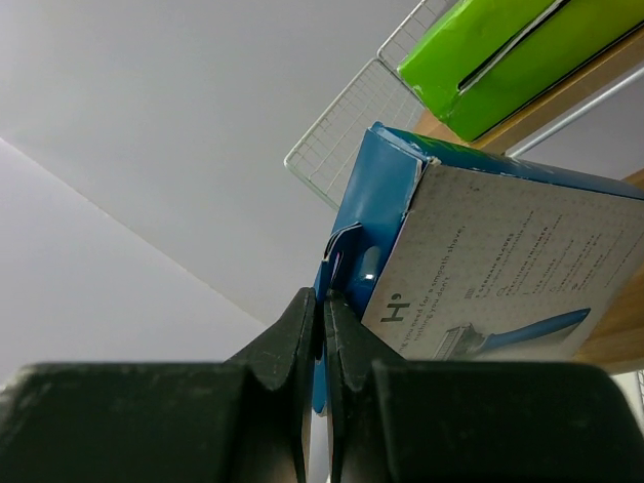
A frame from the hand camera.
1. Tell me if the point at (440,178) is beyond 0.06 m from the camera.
Yes
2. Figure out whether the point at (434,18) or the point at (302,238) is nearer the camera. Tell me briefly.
The point at (434,18), by the look of it.
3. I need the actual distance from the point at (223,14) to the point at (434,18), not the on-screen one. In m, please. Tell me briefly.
That's roughly 0.251 m.
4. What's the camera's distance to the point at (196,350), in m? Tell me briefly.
About 0.833 m from the camera.
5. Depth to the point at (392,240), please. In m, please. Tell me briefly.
Roughly 0.130 m.
